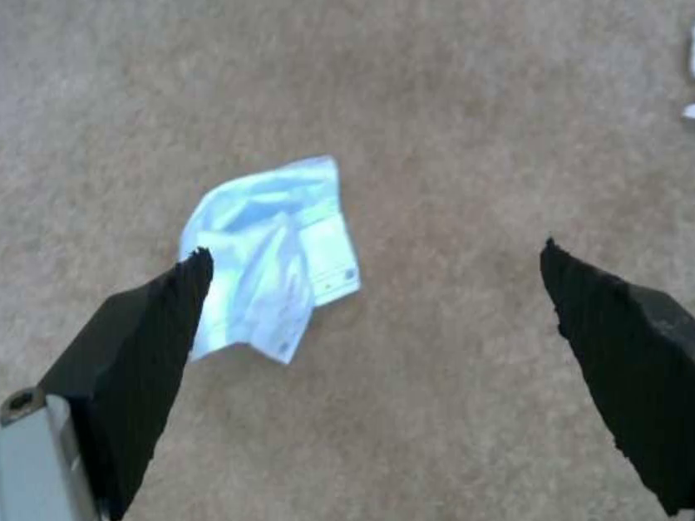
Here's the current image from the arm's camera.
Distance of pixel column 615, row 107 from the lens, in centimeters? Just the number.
35
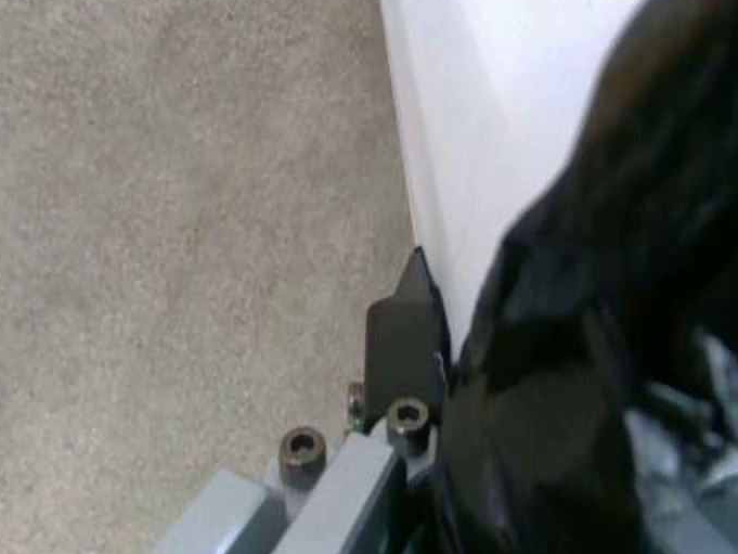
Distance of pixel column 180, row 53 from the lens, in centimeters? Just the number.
29
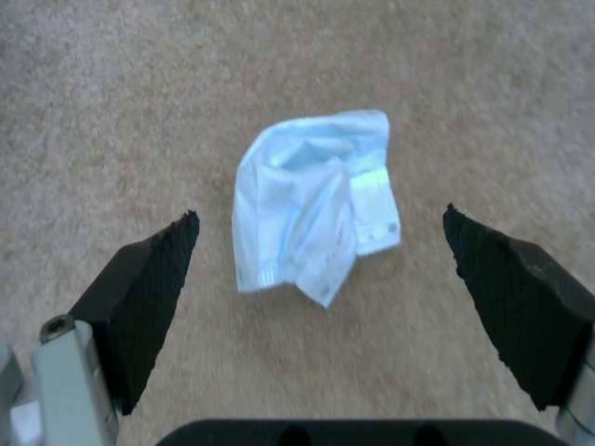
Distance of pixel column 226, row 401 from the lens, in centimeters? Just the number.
21
